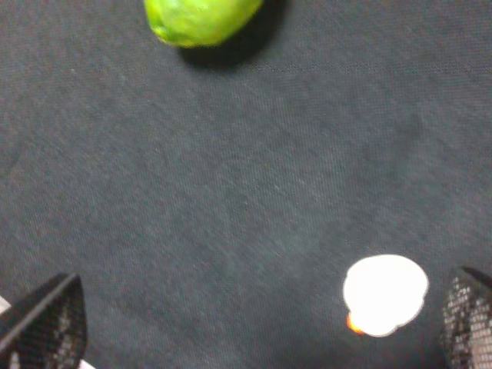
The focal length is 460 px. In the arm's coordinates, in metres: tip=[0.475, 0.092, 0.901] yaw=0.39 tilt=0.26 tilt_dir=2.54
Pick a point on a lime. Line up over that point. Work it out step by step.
Lime: at (183, 23)
Spot straight below the gripper: (291, 186)
Error right in the image ≈ -0.053 m
Error up in the image ≈ 0.092 m
Image right, in the arm's axes = (cos(yaw), sin(yaw)) = (cos(0.39), sin(0.39)) = (0.925, 0.380)
Image up, in the arm's axes = (-sin(yaw), cos(yaw)) = (-0.380, 0.925)
Move = error right × image right + error up × image up = -0.053 × (0.925, 0.380) + 0.092 × (-0.380, 0.925) = (-0.084, 0.065) m
New position = tip + move = (0.475, 0.092) + (-0.084, 0.065) = (0.391, 0.157) m
Distance to move = √((-0.084)² + 0.065²) = 0.106 m
Lined up already (within 0.02 m)? 0.106 ≥ 0.02, so no
